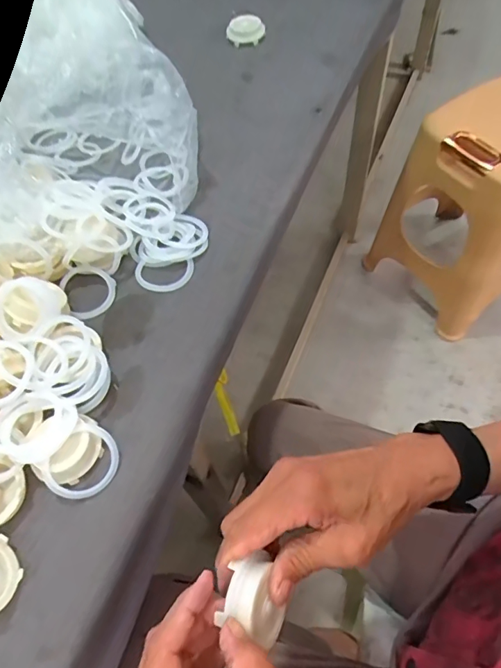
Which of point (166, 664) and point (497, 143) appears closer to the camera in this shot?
point (166, 664)

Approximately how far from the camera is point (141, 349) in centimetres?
43.8

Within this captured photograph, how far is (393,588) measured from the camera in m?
0.487

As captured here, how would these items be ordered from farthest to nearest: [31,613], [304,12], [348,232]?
[348,232] → [304,12] → [31,613]

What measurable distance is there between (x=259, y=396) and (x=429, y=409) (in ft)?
1.398

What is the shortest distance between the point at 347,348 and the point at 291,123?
2.556 feet

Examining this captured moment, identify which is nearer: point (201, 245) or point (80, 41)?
point (201, 245)

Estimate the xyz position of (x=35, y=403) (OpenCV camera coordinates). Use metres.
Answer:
(-0.182, 0.059, 0.394)

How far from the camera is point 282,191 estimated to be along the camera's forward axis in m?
0.557

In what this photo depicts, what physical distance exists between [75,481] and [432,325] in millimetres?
1118

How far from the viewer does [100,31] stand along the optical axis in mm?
602

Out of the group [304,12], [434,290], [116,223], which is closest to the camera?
[116,223]

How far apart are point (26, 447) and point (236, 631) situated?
21.4 centimetres

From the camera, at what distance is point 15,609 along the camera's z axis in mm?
329

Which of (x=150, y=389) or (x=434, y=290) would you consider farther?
(x=434, y=290)

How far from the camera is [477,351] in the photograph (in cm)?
121.4

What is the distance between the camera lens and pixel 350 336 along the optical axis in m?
1.287

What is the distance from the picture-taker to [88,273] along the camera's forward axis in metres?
0.484

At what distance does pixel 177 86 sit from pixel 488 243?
31.90 inches

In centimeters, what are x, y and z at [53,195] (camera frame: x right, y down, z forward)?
(-20.3, -14.3, 48.1)

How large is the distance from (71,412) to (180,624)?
0.195 m

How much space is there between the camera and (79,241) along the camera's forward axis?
46.1 cm

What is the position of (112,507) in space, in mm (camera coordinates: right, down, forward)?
(-108, 135, 364)
